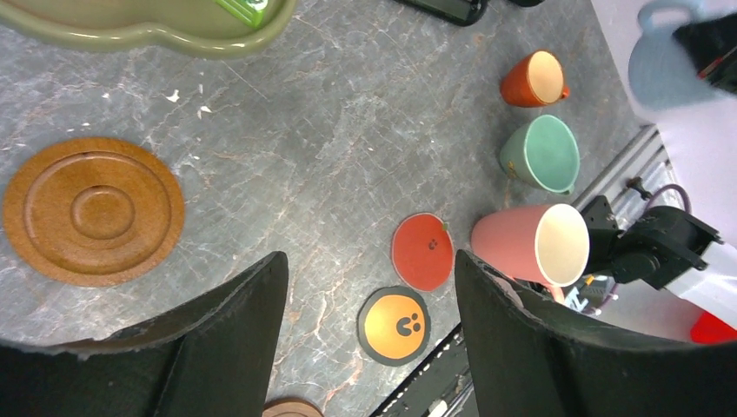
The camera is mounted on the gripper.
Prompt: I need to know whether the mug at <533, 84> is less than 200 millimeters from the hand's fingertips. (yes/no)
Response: no

